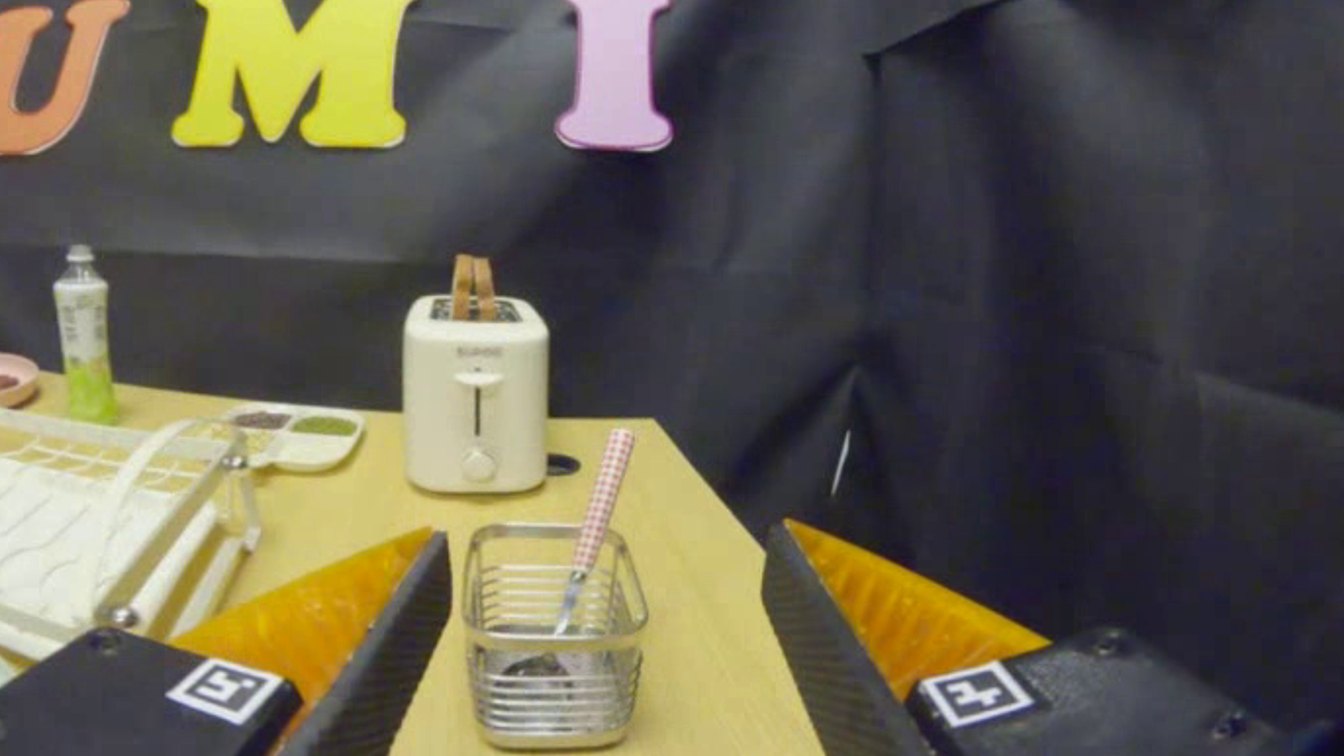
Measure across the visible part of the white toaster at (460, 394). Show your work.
True span ≈ 12.0 cm
Edges: (404, 394), (547, 394)
Span in the image = 547 - 404 = 143 px
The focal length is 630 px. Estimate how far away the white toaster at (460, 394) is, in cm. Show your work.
Distance from the camera = focal length · true span / span in the image = 630 · 12.0 / 143 = 52.9 cm
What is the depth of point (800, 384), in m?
0.987
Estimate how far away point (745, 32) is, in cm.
95.0
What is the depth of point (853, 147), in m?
0.981
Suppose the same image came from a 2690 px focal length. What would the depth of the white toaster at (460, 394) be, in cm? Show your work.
Distance from the camera = focal length · true span / span in the image = 2690 · 12.0 / 143 = 225.7 cm
